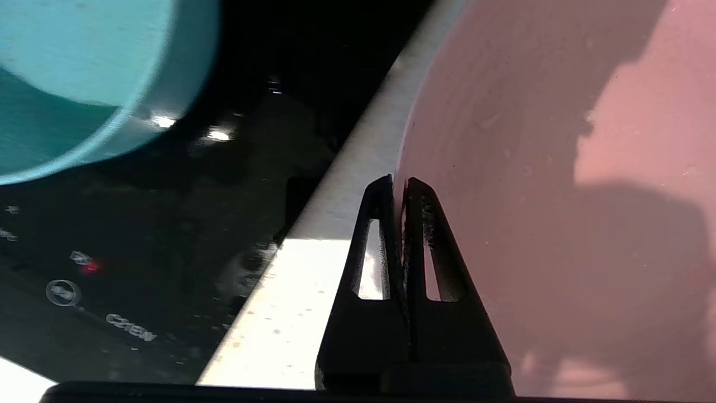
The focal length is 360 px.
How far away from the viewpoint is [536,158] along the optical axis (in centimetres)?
15.2

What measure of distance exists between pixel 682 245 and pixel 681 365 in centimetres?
5.8

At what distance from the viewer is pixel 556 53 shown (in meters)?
0.141

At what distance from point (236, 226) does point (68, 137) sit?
65 mm

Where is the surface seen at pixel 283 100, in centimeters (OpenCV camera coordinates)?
(-3.0, -4.2, 14.5)

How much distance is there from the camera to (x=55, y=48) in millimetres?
135

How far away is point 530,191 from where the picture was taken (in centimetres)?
15.4

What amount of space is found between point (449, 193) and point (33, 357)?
0.200 metres

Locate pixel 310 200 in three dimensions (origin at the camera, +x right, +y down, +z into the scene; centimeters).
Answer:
(-2.0, -0.2, 15.4)

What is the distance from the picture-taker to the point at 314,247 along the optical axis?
0.158 metres

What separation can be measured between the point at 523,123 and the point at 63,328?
0.716 feet

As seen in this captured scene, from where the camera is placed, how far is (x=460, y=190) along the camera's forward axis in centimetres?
15.0

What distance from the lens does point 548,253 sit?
0.526 ft

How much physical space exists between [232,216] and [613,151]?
16.4 cm

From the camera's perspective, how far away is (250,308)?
6.45 inches

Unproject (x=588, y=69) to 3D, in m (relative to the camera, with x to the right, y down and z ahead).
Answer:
(0.091, -0.054, 0.143)

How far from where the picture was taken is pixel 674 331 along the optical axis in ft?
0.554

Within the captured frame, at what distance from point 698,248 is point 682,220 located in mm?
17
